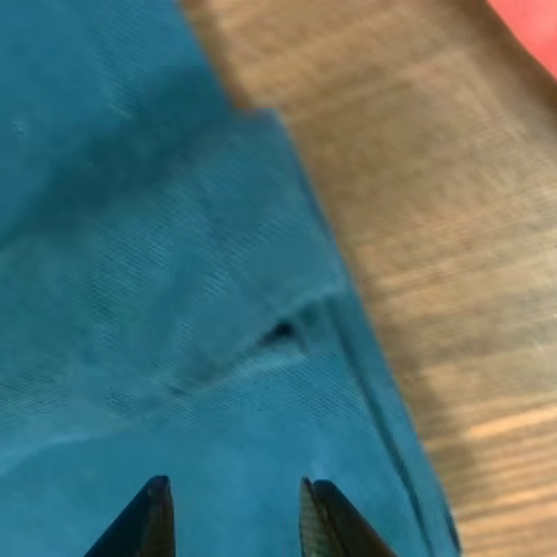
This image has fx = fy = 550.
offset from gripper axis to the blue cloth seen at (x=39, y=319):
Left by 5.3cm, up by 1.0cm.
